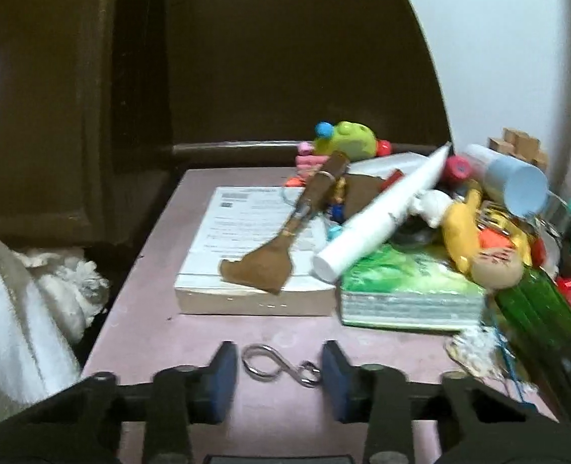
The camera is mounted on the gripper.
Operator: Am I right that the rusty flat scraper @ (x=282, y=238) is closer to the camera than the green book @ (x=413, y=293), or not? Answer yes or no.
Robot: No.
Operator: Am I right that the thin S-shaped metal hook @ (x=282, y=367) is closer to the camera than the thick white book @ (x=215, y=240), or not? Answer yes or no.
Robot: Yes.
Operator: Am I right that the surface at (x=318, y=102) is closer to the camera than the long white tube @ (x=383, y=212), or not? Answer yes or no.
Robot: No.
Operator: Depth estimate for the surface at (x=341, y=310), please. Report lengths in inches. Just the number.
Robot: 7.7
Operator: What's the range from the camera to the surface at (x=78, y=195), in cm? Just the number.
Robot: 22.7
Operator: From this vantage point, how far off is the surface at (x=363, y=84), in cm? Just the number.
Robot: 38.2
